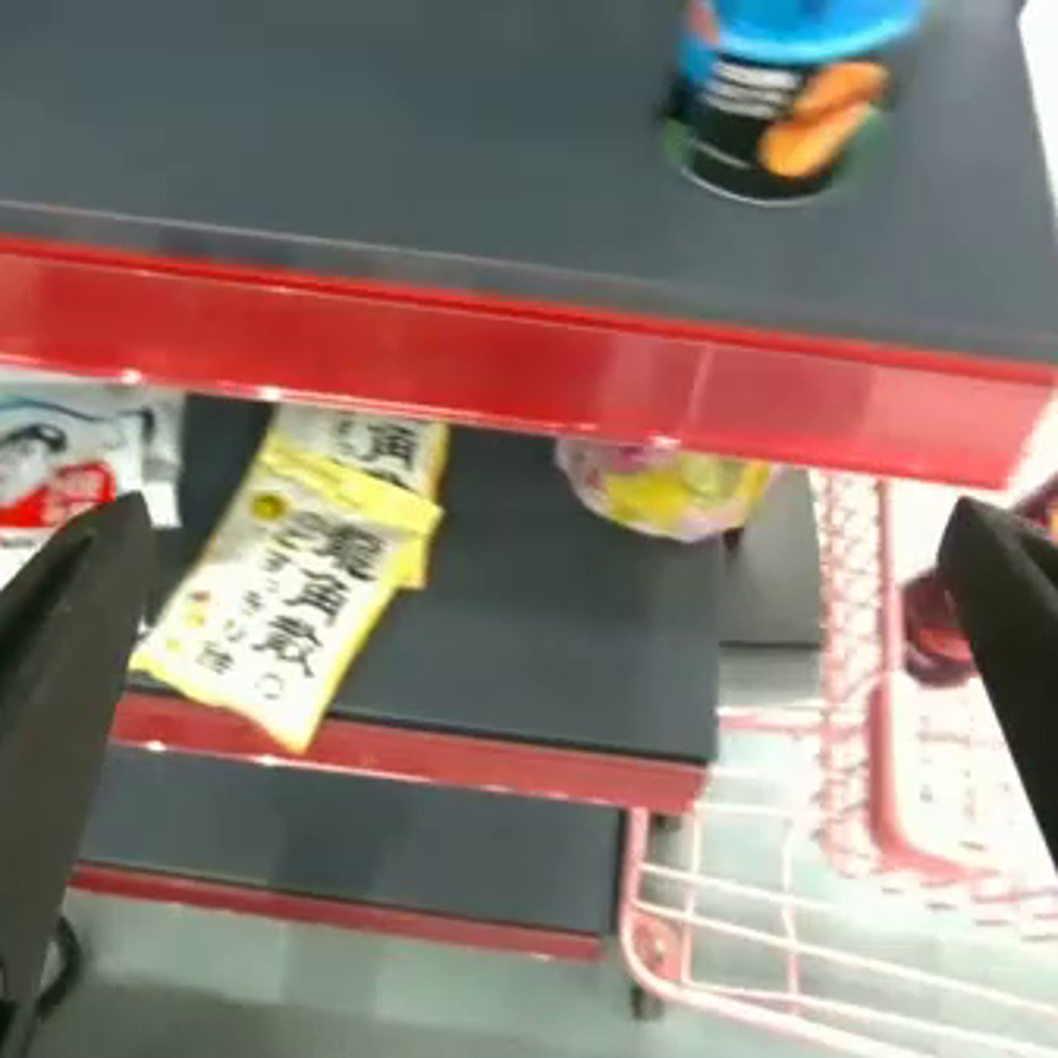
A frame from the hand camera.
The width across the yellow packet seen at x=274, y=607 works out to 4.8 inches.
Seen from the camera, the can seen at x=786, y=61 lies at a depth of 10.2 inches.
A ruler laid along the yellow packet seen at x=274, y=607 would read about 7.2 inches.
